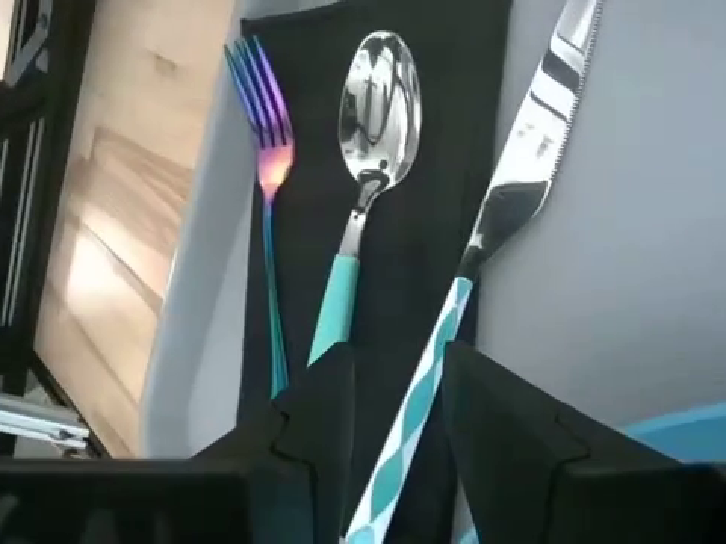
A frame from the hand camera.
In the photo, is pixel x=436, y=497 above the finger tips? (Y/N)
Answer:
N.
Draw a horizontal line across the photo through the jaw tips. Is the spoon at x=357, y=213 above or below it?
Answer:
The spoon at x=357, y=213 appears above the jaw tips in the photo.
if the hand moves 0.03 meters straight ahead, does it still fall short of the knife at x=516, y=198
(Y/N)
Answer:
Y
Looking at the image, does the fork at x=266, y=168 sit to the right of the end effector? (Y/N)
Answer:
N
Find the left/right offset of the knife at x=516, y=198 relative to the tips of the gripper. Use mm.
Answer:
It's 48 millimeters to the right.
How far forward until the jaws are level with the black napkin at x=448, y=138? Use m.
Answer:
Roughly 0.090 meters.
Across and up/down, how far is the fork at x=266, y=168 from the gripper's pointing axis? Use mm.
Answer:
Shift 50 millimeters to the left and 21 millimeters up.
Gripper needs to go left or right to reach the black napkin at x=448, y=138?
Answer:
Easy: right.
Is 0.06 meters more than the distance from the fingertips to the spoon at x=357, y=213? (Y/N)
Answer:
N
